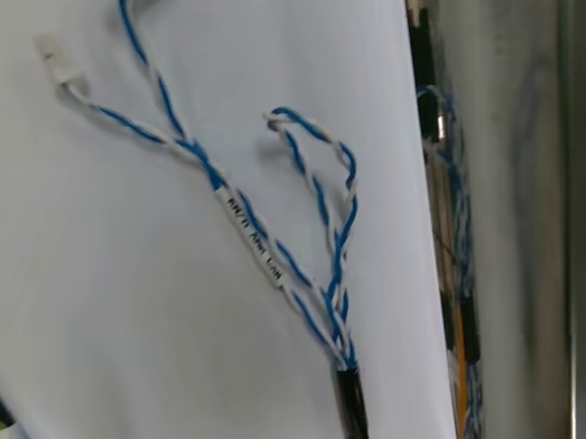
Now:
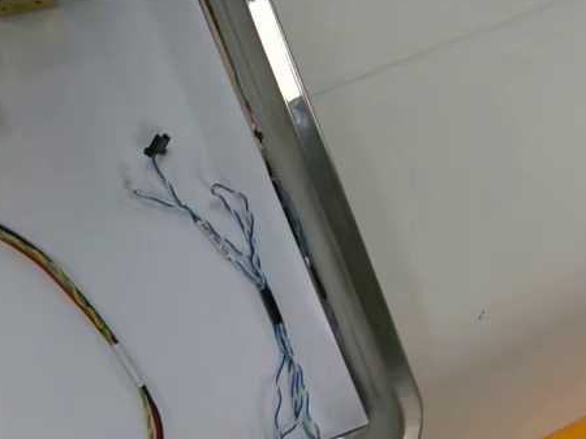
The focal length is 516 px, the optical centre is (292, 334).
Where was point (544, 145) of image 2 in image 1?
out of view
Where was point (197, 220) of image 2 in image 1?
[218, 185]
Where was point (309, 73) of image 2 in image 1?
out of view
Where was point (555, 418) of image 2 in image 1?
out of view
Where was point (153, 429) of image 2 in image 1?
out of view
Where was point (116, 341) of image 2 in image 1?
[9, 422]
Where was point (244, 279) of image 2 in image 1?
[305, 333]
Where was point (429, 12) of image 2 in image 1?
out of view
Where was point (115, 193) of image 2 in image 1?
[17, 80]
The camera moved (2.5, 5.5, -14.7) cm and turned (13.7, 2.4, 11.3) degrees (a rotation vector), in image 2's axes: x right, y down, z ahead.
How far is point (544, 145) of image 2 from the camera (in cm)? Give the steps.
In image 1: out of view, so can't triangulate
Estimated depth ≈ 28.0 cm
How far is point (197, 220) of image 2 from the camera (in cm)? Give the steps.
In image 1: (218, 185)
Lens distortion: small
With the camera's turn undone = (218, 185) rotated by (-13.7, -2.4, -11.3) degrees = (184, 330)
Parallax in y = 330 − 220 = 110 px
Pixels from centre = 330 − 334 = -4 px
Depth = (focal length × move down − pixels from centre × move ahead) / parallax = (516 × 5.5 − (-4) × (-14.7)) / 110 = (2838 − 58.8) / 110 = 2779.2 / 110 = 25.3 cm
